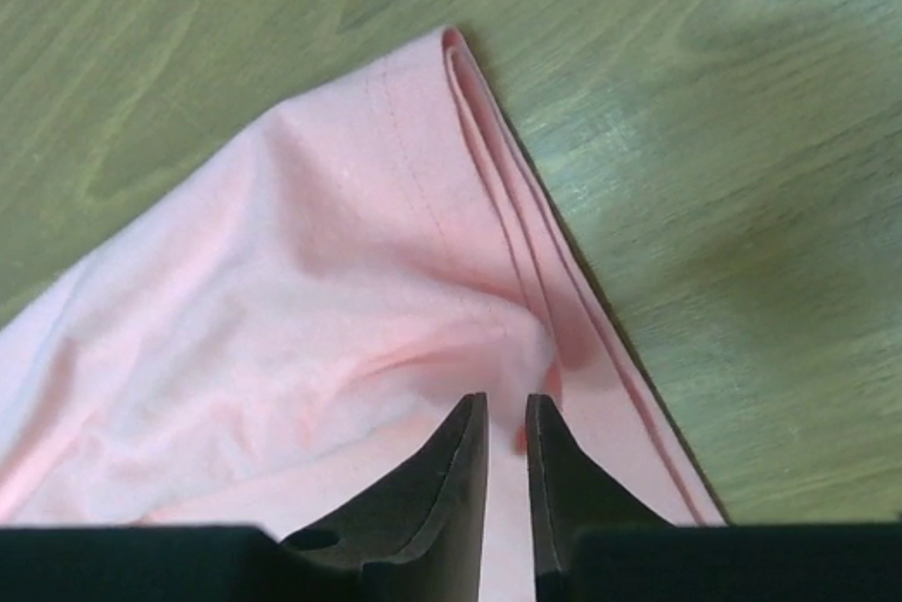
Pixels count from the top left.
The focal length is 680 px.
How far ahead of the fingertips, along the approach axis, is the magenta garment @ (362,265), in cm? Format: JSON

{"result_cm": 7}

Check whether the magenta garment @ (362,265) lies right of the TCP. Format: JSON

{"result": false}

